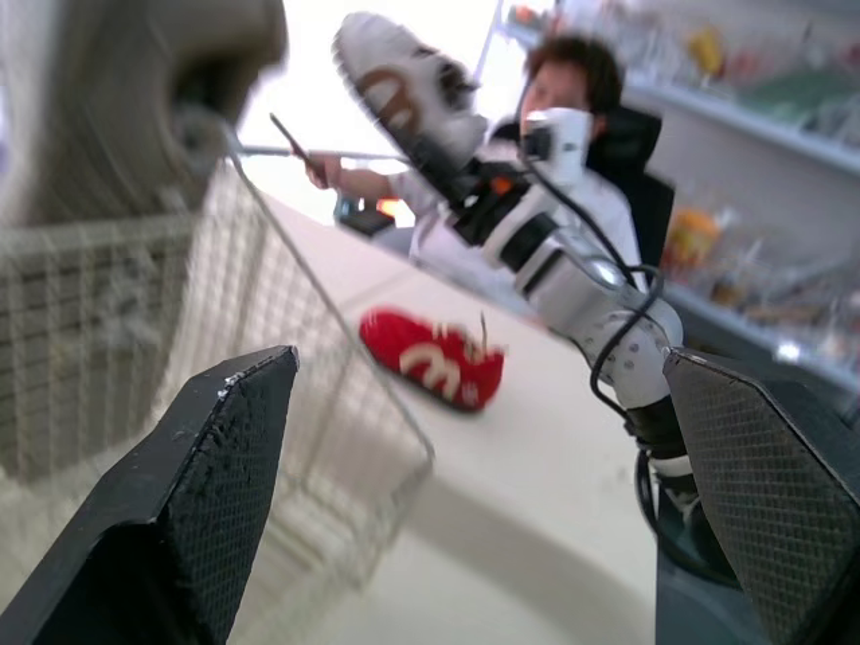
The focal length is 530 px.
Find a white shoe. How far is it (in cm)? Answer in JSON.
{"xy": [417, 93], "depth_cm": 33.3}
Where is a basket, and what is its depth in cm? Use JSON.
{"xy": [121, 308], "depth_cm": 24.7}
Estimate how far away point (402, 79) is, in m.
0.33
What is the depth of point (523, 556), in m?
0.39
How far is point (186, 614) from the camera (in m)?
0.06
